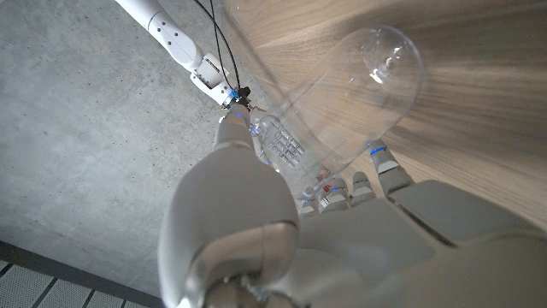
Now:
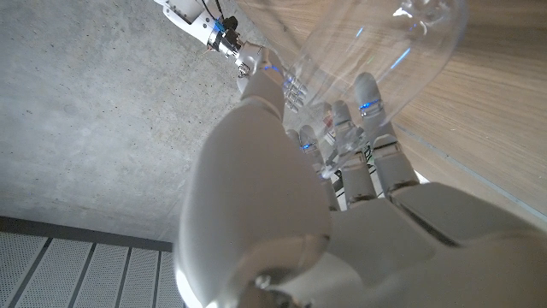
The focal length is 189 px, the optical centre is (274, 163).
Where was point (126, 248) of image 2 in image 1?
[88, 290]
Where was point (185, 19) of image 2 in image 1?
[207, 84]
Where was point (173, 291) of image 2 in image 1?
out of view
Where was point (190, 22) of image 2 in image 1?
[210, 87]
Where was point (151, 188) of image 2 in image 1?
[136, 225]
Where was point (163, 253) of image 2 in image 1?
[128, 303]
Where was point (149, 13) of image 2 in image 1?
[178, 72]
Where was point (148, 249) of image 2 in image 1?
[112, 295]
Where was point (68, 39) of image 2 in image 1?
[104, 81]
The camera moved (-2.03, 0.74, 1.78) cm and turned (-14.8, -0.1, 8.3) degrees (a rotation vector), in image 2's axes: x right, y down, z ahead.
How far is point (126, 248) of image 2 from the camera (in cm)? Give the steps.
In image 1: (88, 290)
Lens distortion: small, but non-square pixels can throw off triangulation
Estimated depth ≈ 124.9 cm
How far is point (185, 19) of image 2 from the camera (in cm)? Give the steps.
In image 1: (207, 84)
Lens distortion: small, but non-square pixels can throw off triangulation
Estimated depth ≈ 40.1 cm
